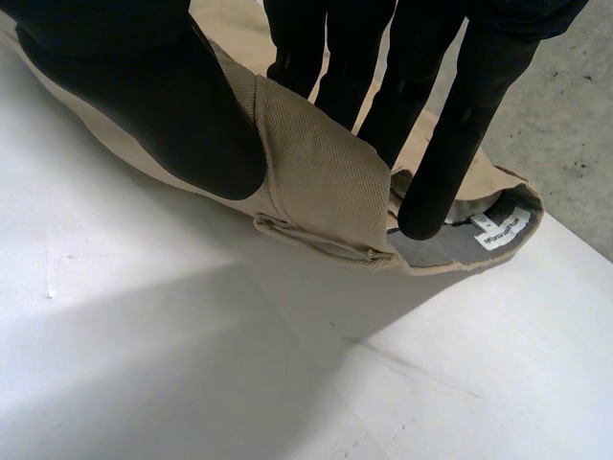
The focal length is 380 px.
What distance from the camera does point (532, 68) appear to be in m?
0.544

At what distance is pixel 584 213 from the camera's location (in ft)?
1.753

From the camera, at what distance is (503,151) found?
589 mm

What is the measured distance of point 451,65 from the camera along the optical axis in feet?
2.019

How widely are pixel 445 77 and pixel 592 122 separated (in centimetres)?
22.2

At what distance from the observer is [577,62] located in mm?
510

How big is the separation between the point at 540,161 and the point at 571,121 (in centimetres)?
6.5

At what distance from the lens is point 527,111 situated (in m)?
0.558

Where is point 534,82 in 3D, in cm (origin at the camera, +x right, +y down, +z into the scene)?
(33.8, -21.0, 54.5)

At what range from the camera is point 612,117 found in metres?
0.495

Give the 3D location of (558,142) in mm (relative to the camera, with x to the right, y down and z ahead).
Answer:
(368, -122, 538)

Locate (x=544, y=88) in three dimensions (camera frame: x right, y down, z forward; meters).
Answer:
(0.348, -0.199, 0.539)

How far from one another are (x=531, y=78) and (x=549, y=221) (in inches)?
8.34

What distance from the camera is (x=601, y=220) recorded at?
52.3 cm

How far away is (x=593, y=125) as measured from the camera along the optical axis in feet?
1.672
